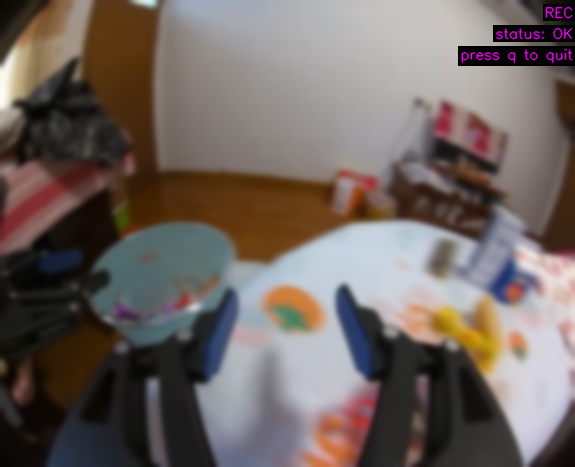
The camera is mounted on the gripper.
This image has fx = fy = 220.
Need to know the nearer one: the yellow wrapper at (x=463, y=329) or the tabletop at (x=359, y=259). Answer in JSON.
{"answer": "yellow wrapper"}
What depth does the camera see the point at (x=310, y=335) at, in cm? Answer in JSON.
{"answer_cm": 20}
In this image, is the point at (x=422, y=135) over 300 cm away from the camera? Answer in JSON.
{"answer": false}
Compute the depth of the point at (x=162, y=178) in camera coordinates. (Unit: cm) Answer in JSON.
{"answer_cm": 214}
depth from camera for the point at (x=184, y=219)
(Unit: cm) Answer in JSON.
{"answer_cm": 151}
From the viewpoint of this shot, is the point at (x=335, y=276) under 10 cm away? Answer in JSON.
{"answer": false}
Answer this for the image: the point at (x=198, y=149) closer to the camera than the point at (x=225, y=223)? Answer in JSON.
{"answer": false}
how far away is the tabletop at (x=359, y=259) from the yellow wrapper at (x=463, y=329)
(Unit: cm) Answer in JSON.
{"answer_cm": 18}
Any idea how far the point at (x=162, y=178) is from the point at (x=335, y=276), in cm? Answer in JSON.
{"answer_cm": 244}
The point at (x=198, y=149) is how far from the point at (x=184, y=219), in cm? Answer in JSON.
{"answer_cm": 92}
